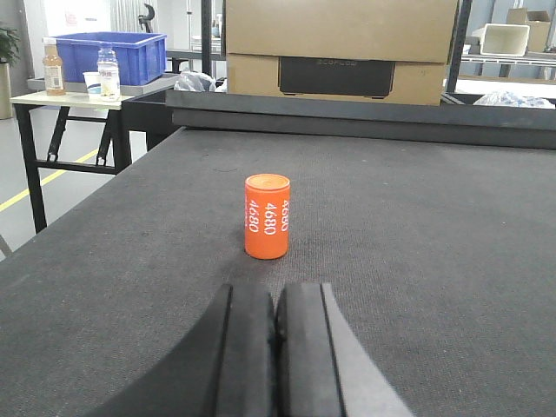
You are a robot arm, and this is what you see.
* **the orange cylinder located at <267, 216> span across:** 4 cm
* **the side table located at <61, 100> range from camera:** 144 cm
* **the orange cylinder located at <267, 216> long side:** 9 cm
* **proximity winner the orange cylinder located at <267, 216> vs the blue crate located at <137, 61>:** the orange cylinder
